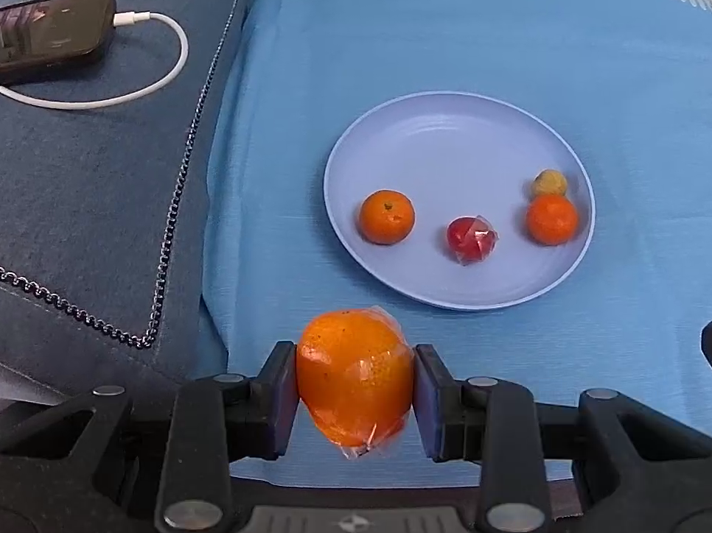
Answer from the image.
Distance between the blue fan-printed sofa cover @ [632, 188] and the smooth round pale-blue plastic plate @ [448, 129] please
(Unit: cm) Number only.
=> 16.4
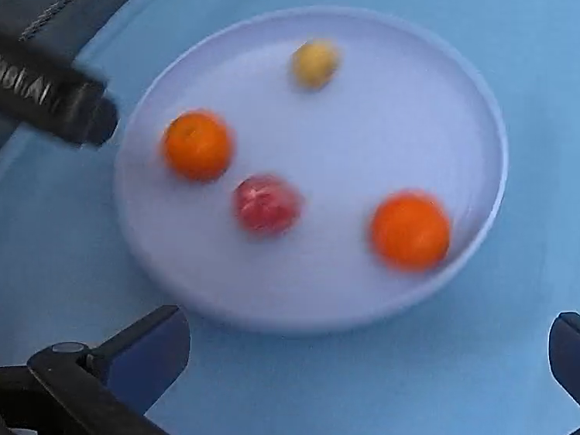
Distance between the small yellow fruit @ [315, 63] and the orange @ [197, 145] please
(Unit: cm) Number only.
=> 8.5
